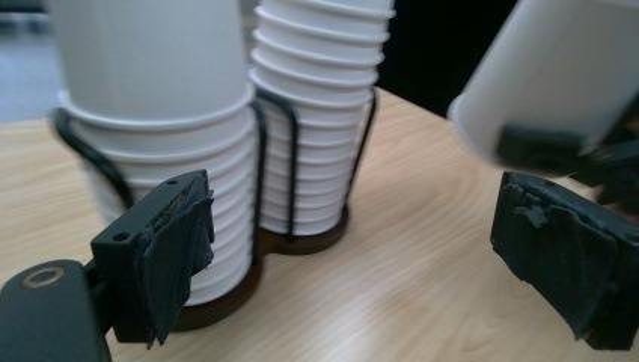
foreground pick, the held cup @ (x=550, y=74) vs pixel (x=213, y=35): Pixel (x=213, y=35)
true distance pixel (x=496, y=97) to pixel (x=198, y=39): 159 millimetres
